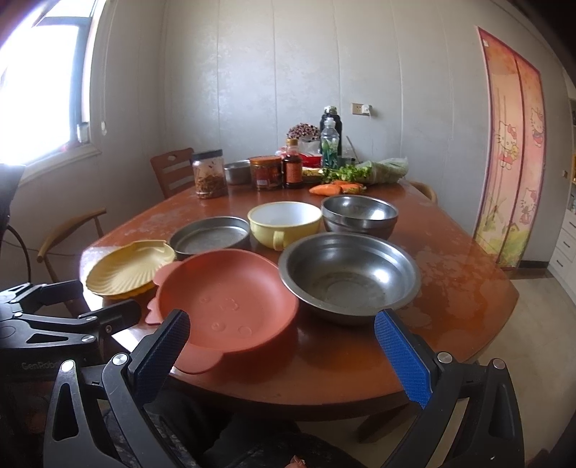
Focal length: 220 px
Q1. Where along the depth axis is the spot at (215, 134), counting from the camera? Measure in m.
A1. 1.349 meters

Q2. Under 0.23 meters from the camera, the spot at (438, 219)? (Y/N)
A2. N

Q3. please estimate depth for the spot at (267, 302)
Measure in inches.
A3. 8.8 inches

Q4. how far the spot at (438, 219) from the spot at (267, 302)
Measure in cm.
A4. 46.3 centimeters

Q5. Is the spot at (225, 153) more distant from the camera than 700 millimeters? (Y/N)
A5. Y

